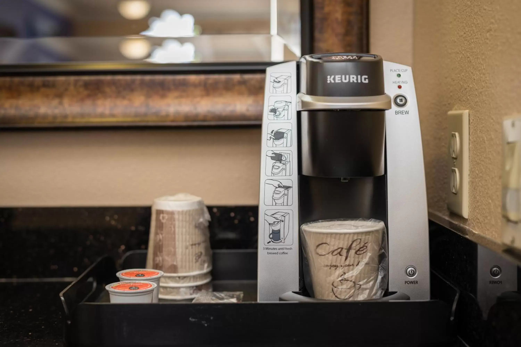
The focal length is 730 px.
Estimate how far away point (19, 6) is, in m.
1.051
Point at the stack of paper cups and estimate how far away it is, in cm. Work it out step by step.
Pixel: (181, 246)
Edge pixels: (177, 194), (184, 298)
Span in the image = sqrt((184 - 177)^2 + (298 - 194)^2) = 104 px
Actual span ≈ 13.1 cm
Depth = focal length * actual span / span in the image = 730 * 13.1 / 104 = 92.0 cm
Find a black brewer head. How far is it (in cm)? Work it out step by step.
Pixel: (344, 75)
Edge pixels: (305, 74), (382, 76)
Span in the image = sqrt((382 - 305)^2 + (76 - 74)^2) = 77 px
Actual span ≈ 8.0 cm
Depth = focal length * actual span / span in the image = 730 * 8.0 / 77 = 75.8 cm
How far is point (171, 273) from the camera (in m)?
0.916
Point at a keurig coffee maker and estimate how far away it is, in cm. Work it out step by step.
Pixel: (341, 167)
Edge pixels: (312, 298), (341, 53)
Span in the image = sqrt((341 - 312)^2 + (298 - 53)^2) = 247 px
Actual span ≈ 27.4 cm
Depth = focal length * actual span / span in the image = 730 * 27.4 / 247 = 81.0 cm
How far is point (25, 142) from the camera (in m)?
1.075
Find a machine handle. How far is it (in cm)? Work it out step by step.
Pixel: (342, 103)
Edge pixels: (296, 103), (390, 103)
Span in the image = 390 - 296 = 94 px
Actual span ≈ 9.6 cm
Depth = focal length * actual span / span in the image = 730 * 9.6 / 94 = 74.6 cm
